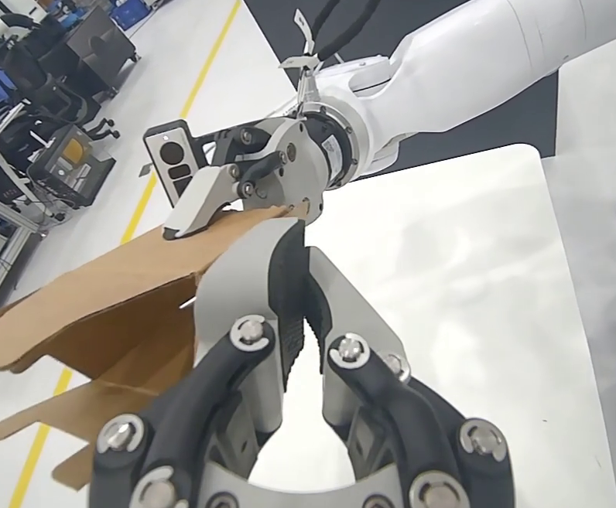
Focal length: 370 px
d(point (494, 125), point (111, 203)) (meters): 2.5
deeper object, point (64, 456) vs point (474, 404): point (64, 456)
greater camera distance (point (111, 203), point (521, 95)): point (111, 203)
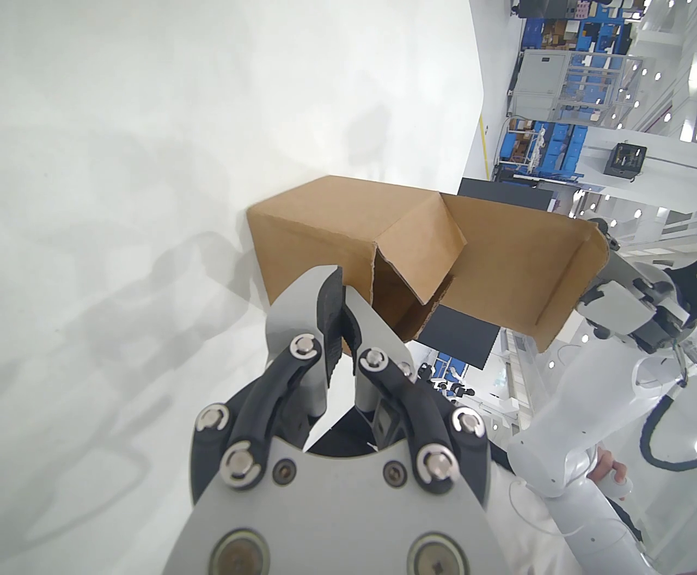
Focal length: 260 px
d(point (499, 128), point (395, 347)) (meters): 6.5
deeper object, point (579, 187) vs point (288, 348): point (579, 187)
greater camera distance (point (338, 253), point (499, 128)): point (499, 128)
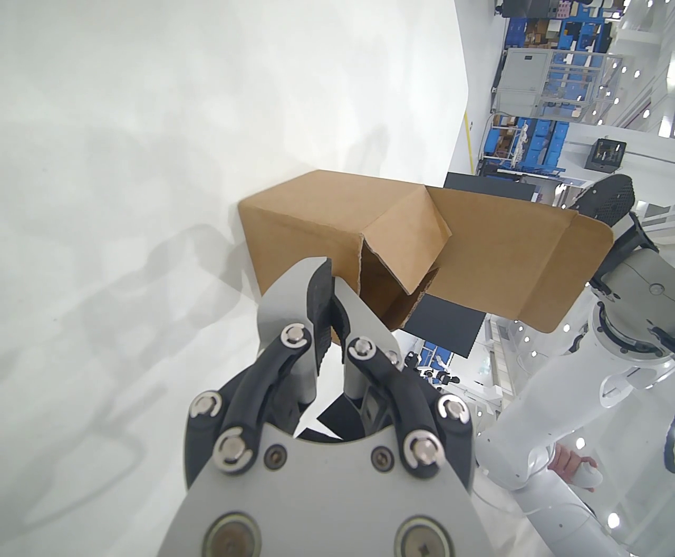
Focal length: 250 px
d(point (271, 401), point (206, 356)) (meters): 0.1
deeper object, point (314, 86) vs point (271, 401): point (314, 86)
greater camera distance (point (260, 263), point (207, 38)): point (260, 263)
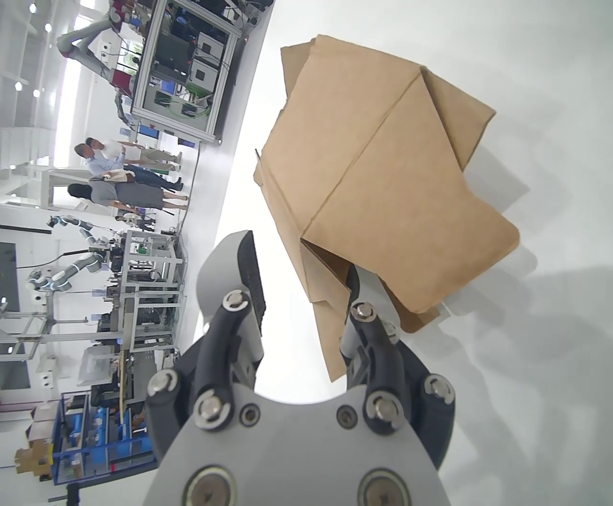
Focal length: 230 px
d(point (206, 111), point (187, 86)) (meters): 0.3
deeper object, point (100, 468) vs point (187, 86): point (100, 468)
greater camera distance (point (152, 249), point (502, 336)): point (152, 249)
